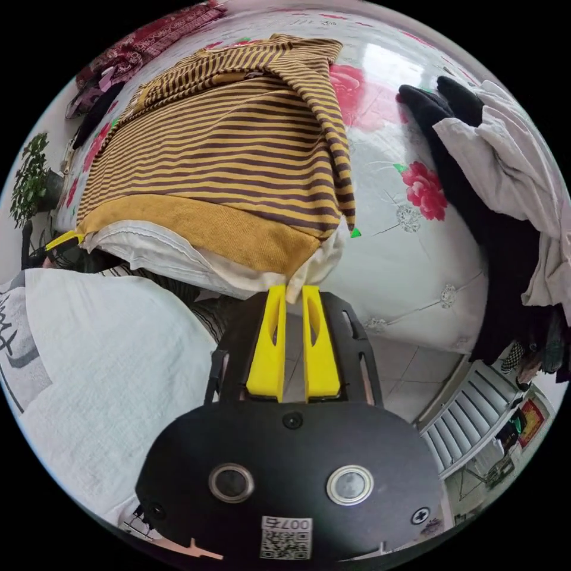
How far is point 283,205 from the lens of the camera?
13.4 cm

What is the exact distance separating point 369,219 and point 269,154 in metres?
0.12

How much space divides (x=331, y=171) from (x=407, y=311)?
0.545 feet

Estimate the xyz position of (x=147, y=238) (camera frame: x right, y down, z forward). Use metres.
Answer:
(-0.177, -0.066, 0.160)

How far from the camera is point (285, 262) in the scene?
0.14 meters

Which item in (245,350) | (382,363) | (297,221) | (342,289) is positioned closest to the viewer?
(245,350)

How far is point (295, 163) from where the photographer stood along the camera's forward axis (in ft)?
0.45

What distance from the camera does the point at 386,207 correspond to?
0.14 metres

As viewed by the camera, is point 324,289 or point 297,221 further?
point 324,289

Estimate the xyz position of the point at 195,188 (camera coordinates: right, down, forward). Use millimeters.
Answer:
(-99, -111, 145)

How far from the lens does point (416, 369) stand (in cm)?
103.2

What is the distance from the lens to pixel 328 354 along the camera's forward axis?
70 mm

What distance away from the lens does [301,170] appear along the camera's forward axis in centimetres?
13.5

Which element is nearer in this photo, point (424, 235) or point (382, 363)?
point (424, 235)

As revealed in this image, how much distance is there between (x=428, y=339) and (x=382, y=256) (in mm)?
136

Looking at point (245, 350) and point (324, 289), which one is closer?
point (245, 350)

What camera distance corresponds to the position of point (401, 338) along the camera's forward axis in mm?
176

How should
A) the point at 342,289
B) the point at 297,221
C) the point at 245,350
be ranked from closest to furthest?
1. the point at 245,350
2. the point at 297,221
3. the point at 342,289

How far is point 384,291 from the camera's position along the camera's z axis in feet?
0.51

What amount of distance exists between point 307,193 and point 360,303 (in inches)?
4.67

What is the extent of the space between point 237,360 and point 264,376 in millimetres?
14

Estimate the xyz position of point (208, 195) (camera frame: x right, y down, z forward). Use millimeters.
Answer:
(-81, -98, 143)

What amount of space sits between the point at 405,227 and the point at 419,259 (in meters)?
0.04
